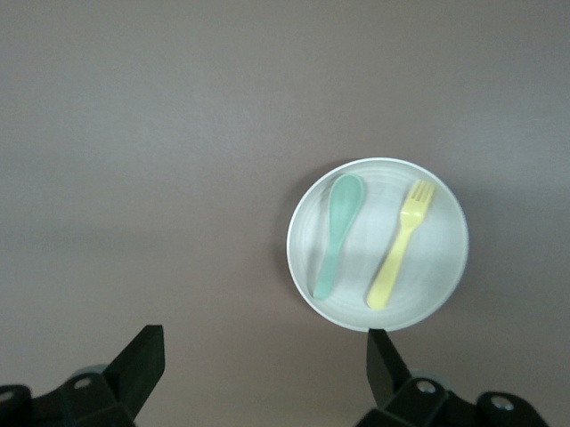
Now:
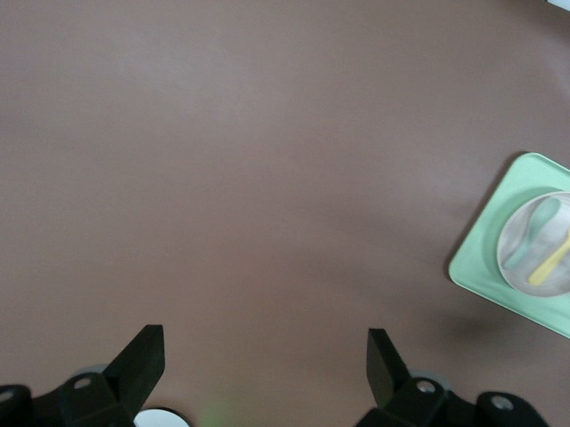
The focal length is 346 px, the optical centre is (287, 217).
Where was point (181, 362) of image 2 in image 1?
out of view
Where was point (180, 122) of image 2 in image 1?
[188, 210]
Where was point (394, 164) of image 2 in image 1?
[511, 176]
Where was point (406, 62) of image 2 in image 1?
[488, 25]
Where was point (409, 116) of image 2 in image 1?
[513, 101]
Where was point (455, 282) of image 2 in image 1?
out of view
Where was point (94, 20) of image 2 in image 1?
[41, 111]
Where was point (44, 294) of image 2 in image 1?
out of view
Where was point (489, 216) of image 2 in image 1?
out of view
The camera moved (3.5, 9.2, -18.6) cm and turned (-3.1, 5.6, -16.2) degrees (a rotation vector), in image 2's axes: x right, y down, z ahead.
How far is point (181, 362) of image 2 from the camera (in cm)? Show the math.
Same point in image 1: out of view, so can't triangulate
Depth ≈ 67.0 cm
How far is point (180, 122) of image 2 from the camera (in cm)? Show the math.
Same point in image 1: (188, 210)
Lens distortion: small
Corrected for the turn = (188, 210) rotated by (3.1, -5.6, 16.2) degrees = (159, 158)
Parallax in y = 158 - 122 = 36 px
Pixels from centre = 158 - 217 = -59 px
Depth = (focal length * move down - pixels from centre * move ahead) / parallax = (346 * 9.2 - (-59) * (-18.6)) / 36 = (3183.2 - 1097.4) / 36 = 2085.8 / 36 = 57.9 cm
